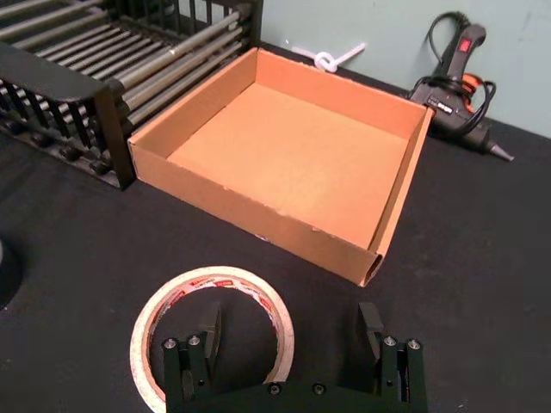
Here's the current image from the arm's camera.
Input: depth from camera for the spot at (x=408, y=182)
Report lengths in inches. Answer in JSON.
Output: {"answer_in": 10.0}
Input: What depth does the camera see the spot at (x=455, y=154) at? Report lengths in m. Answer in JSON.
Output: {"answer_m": 0.348}
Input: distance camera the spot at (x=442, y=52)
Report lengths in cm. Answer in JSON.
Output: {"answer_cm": 38.0}
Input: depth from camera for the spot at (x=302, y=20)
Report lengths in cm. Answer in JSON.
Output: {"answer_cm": 43.4}
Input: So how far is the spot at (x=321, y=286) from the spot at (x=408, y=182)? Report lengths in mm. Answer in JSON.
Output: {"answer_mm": 103}
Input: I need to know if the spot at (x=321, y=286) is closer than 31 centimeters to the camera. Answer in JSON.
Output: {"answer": true}
